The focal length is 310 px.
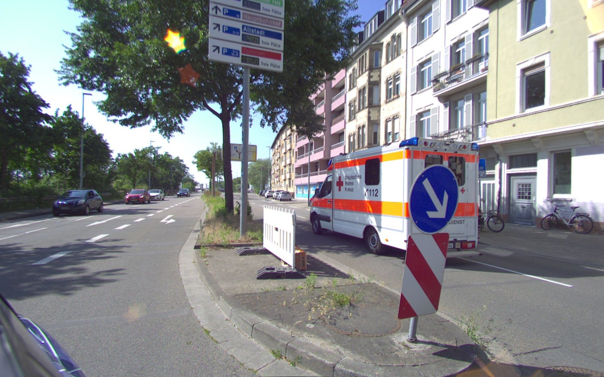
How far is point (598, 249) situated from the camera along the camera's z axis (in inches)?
360

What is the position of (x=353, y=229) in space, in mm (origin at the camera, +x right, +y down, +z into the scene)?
(1556, 1139, 8731)

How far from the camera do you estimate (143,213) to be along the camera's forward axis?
21.2m

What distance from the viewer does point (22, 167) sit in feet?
82.4

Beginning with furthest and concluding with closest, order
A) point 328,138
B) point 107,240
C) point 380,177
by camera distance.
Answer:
point 328,138, point 107,240, point 380,177

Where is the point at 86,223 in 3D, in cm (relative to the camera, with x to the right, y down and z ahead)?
(-984, 164, 1465)

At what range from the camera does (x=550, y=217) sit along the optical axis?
229 inches

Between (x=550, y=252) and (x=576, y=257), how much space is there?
4114 mm

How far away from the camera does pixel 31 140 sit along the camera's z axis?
2051 cm

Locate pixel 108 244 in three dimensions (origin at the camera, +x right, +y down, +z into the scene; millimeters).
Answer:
(-5329, 1567, 8847)

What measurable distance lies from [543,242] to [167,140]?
50.2 feet

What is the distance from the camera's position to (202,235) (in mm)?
9492

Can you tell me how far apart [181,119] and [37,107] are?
44.3ft

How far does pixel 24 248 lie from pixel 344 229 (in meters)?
8.64

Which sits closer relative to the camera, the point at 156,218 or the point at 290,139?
the point at 156,218

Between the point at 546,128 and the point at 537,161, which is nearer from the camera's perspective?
the point at 537,161

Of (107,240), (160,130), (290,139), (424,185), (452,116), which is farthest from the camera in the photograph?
(290,139)

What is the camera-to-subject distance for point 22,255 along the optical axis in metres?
7.36

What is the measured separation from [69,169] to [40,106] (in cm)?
1290

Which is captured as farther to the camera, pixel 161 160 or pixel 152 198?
pixel 161 160

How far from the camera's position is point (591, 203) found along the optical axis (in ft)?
40.4

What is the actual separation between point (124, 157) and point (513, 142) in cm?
5827

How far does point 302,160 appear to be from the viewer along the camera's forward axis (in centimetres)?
4768
